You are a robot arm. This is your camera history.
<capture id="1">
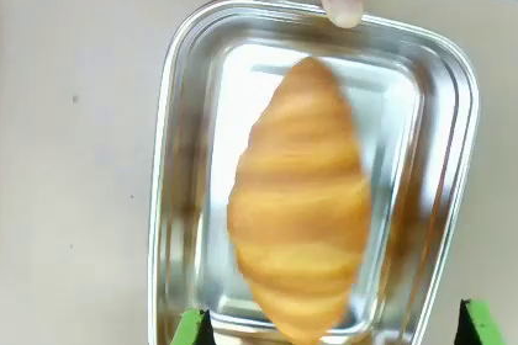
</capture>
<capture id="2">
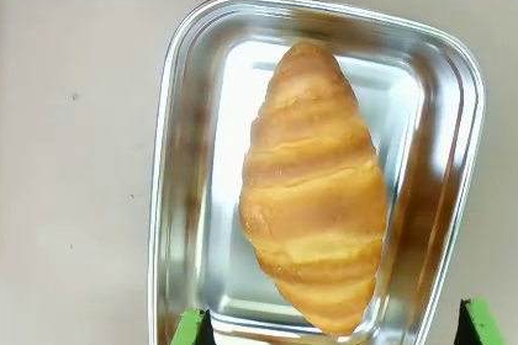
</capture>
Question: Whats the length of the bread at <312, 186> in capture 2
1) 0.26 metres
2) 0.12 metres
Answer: 2)

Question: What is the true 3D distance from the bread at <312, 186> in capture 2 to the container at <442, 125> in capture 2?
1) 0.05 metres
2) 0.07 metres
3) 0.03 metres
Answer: 2)

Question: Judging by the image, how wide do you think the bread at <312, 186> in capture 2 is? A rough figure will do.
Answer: 0.06 metres

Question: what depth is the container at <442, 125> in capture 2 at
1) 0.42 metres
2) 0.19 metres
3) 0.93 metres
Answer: 2)

